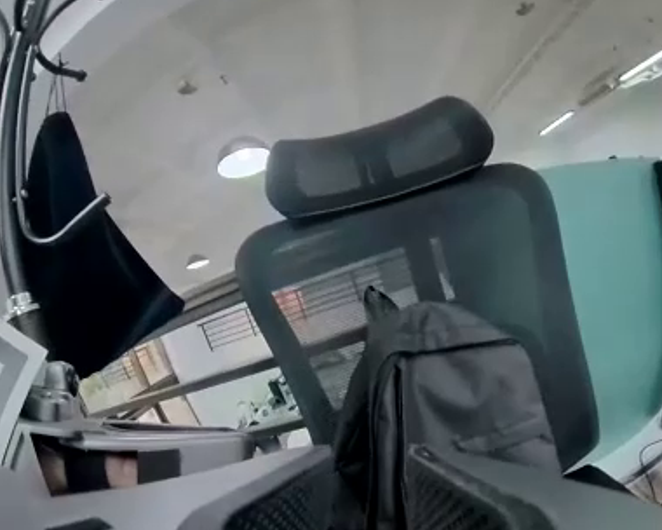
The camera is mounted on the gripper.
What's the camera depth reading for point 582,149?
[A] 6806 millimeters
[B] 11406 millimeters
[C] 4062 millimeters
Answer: C
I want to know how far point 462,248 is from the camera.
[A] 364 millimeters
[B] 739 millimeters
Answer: A
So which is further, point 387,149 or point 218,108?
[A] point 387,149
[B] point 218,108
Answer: B
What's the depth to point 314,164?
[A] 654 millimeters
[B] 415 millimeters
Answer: B
